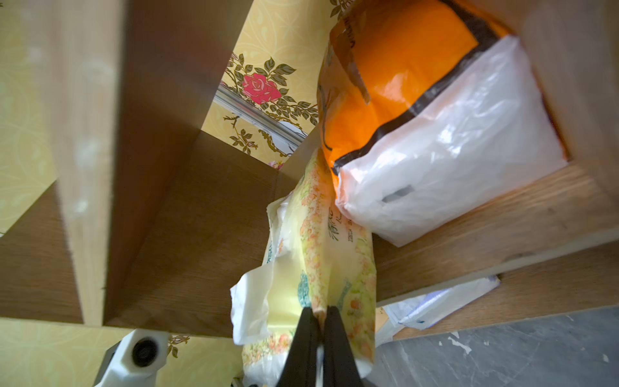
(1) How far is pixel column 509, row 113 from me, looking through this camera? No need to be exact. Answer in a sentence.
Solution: The distance between the lens and pixel column 509, row 113 is 3 inches.
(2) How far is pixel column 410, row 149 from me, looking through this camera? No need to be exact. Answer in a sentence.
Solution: The distance between the lens and pixel column 410, row 149 is 3 inches.
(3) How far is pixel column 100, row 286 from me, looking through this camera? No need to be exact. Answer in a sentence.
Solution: The distance between the lens and pixel column 100, row 286 is 4 inches.
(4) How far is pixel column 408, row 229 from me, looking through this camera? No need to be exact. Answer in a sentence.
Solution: The distance between the lens and pixel column 408, row 229 is 5 inches.
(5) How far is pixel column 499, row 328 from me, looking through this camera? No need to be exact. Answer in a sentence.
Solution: The distance between the lens and pixel column 499, row 328 is 9 inches.
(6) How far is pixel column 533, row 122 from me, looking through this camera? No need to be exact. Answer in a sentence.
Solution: The distance between the lens and pixel column 533, row 122 is 3 inches.
